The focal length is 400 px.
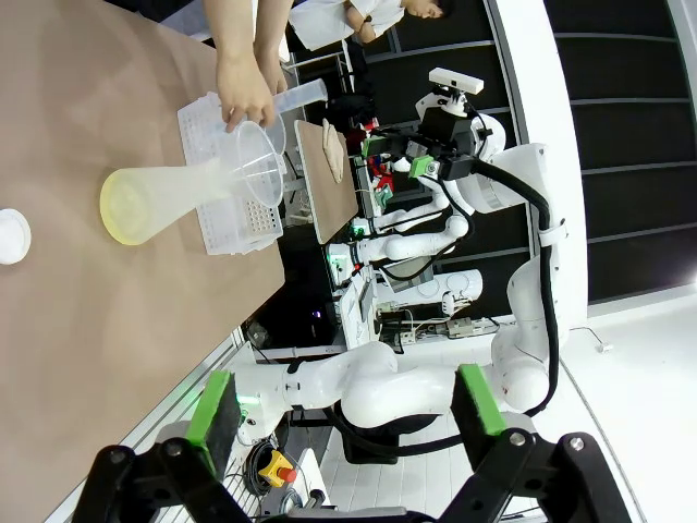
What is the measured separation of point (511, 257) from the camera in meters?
4.82

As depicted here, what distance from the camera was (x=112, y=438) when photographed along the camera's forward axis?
0.38 meters

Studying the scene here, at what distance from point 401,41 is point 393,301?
3446 millimetres

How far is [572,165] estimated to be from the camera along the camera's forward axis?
417.9cm

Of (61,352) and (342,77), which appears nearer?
(61,352)

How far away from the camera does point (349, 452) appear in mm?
2558

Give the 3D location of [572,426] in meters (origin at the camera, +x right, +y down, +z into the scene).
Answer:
(2.026, 1.429, 2.956)

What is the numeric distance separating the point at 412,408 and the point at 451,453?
2.74 meters

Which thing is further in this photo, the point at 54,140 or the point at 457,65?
the point at 457,65

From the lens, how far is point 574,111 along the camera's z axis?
4048 mm

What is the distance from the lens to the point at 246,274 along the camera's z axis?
80.6 cm

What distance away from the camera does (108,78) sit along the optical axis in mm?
437

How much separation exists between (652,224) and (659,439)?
312.2 cm

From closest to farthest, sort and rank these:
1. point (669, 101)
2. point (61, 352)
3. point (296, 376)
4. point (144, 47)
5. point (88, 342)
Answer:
point (61, 352), point (88, 342), point (144, 47), point (296, 376), point (669, 101)

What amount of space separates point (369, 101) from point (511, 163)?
3.77 meters

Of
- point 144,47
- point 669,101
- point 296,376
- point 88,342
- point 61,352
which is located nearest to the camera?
point 61,352

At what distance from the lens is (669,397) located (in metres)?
2.77

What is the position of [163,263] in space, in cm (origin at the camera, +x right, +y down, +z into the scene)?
(-27.4, -0.8, 54.4)

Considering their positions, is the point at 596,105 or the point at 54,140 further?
the point at 596,105

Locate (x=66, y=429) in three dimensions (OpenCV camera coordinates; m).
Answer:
(-0.297, 0.171, 0.316)

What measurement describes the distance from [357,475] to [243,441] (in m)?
2.57

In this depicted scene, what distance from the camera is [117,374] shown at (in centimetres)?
41.2

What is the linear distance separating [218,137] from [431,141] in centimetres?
35.2
